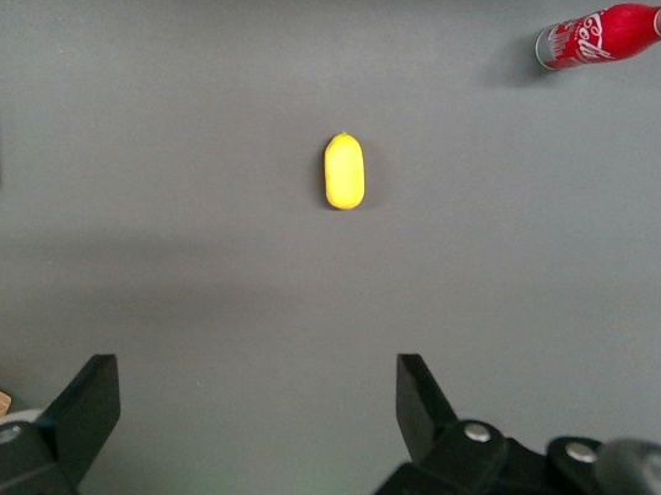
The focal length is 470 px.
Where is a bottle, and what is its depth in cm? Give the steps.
Position in the image: (612, 34)
Endpoints: (596, 13), (610, 60)
Apparent size = sqrt((610 - 596)^2 + (60 - 13)^2) = 49 px
Actual size ≈ 4.7 cm
Depth = focal length * actual size / apparent size = 470 * 4.7 / 49 = 45.1 cm
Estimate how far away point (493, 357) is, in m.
0.622
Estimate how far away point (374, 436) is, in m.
0.640
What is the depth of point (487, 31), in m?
0.543
